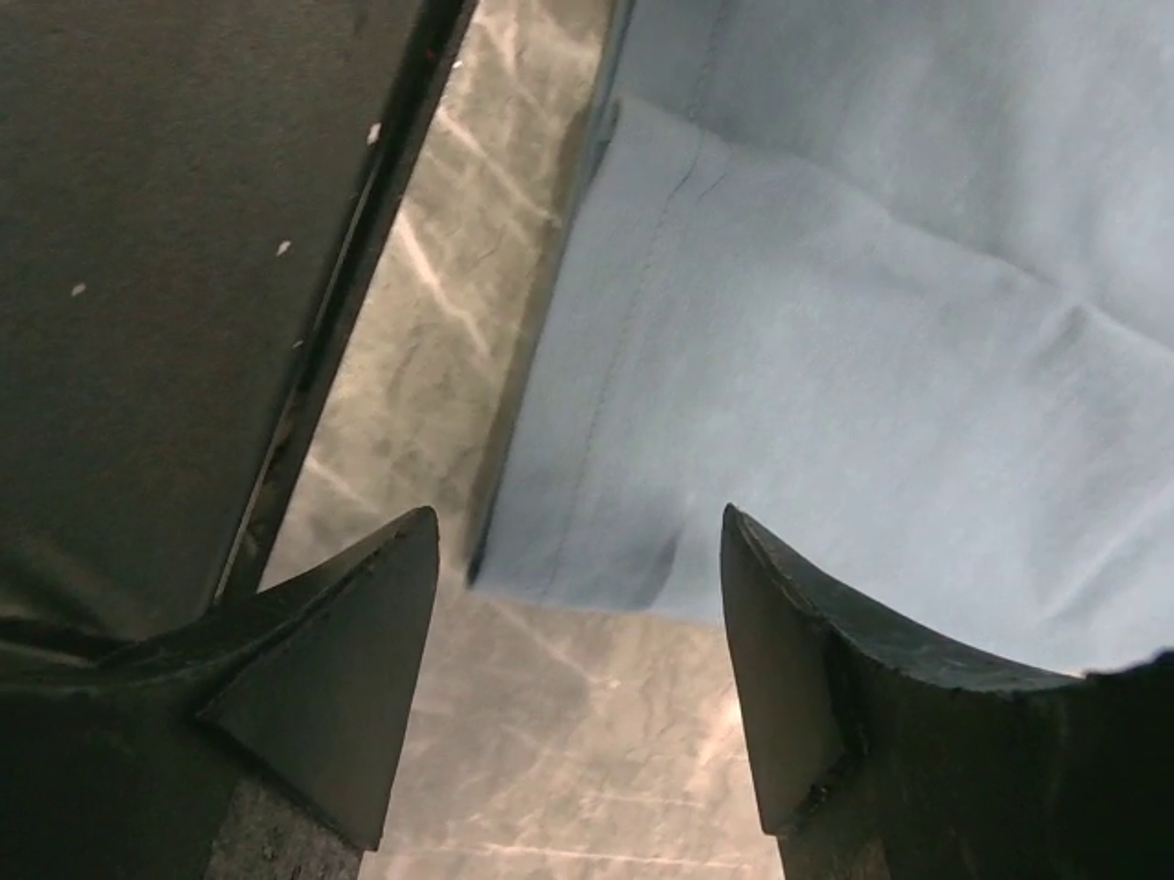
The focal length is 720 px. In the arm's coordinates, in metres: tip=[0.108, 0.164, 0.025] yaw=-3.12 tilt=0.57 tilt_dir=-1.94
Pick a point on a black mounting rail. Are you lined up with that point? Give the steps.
Black mounting rail: pixel (166, 275)
Where the gripper would land: (559, 489)
Offset right in the image ≈ -0.073 m
Offset up in the image ≈ 0.052 m
Image right, in the arm's axes = (cos(yaw), sin(yaw)) = (cos(-3.12), sin(-3.12)) = (-1.000, -0.022)
Image up, in the arm's axes = (-sin(yaw), cos(yaw)) = (0.022, -1.000)
Move = offset right · image right + offset up · image up = -0.073 · (-1.000, -0.022) + 0.052 · (0.022, -1.000) = (0.074, -0.050) m
Goal = tip + move = (0.108, 0.164) + (0.074, -0.050) = (0.182, 0.114) m
Distance to move = √(0.074² + (-0.050)²) = 0.089 m
Lined up (within 0.02 m)? 0.089 ≥ 0.02, so no
